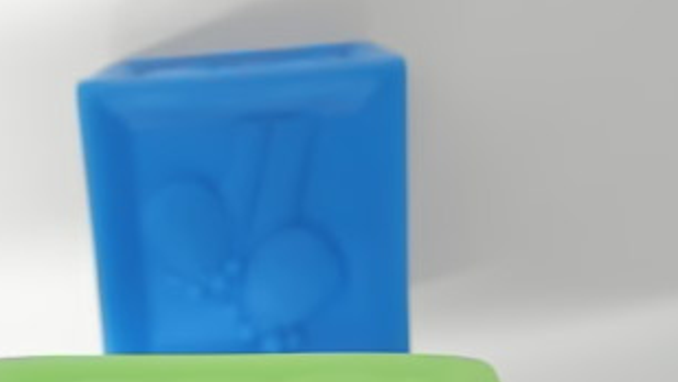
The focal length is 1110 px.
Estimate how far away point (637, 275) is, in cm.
24.1
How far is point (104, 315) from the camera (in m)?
0.19
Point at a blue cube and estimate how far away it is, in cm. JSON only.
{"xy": [246, 170], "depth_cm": 18.6}
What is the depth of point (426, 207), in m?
0.24
